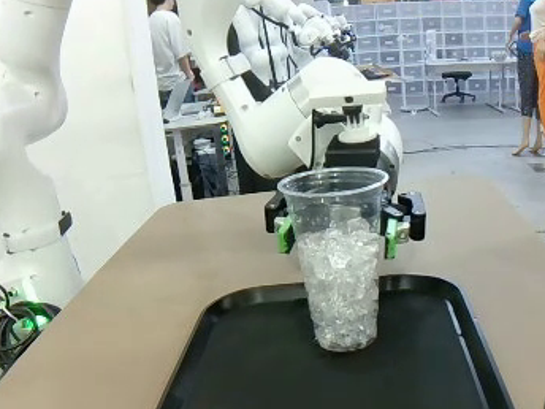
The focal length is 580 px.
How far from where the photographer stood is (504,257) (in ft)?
1.93

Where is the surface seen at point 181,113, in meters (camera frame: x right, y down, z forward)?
(-0.567, -0.562, 3.512)

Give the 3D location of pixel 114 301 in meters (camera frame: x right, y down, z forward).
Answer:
(-0.186, 0.112, 0.655)

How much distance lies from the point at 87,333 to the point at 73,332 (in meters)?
0.03

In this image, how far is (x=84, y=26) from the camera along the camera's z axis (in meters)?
1.88

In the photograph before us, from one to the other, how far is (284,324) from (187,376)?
10.8cm

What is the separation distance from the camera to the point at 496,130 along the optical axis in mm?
5403

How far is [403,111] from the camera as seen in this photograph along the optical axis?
6.08 metres

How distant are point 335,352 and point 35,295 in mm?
600

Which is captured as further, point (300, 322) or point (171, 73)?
point (171, 73)

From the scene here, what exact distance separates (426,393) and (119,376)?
26.5 centimetres

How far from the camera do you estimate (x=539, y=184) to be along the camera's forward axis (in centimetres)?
389.5

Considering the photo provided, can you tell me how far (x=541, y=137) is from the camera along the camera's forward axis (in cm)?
473.2

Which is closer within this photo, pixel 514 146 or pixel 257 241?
pixel 257 241

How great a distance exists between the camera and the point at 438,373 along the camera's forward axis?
0.41 m

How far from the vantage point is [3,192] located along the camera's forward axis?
83.7 cm

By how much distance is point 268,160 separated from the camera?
680mm

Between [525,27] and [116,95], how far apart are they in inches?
159.71

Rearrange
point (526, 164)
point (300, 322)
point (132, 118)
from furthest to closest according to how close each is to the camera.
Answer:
point (526, 164)
point (132, 118)
point (300, 322)

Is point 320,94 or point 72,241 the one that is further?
point 72,241

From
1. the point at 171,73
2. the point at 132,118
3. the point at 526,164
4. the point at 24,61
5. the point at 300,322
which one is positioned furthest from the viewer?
the point at 526,164

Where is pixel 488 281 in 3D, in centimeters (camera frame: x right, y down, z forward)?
(21.3, 7.5, 54.0)

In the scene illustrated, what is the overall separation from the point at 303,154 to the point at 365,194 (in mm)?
192
